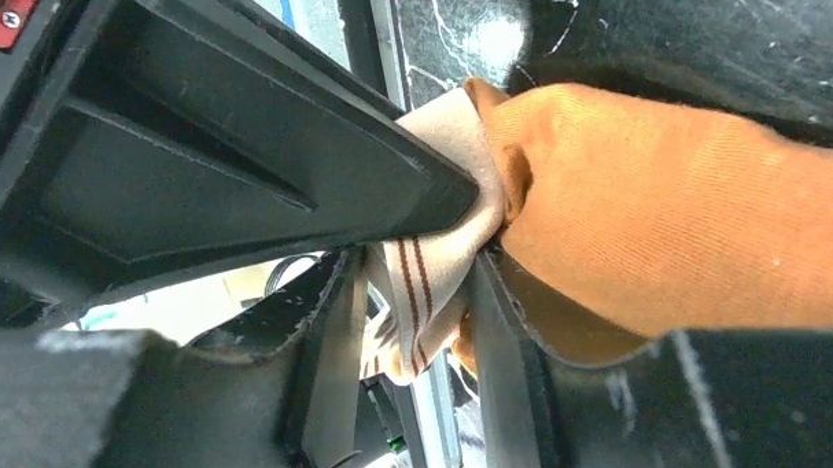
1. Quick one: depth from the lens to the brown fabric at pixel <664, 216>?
The brown fabric at pixel <664, 216> sits about 8.4 cm away.
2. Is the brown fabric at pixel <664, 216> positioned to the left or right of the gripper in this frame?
Right, as far as I can tell.
